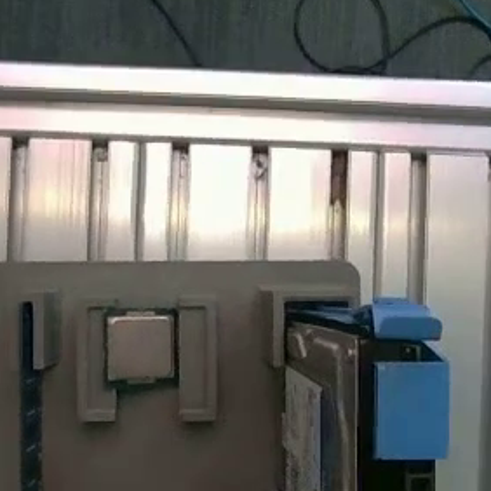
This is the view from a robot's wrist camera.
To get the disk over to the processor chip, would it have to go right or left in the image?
left
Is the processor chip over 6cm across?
no
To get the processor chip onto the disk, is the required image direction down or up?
down
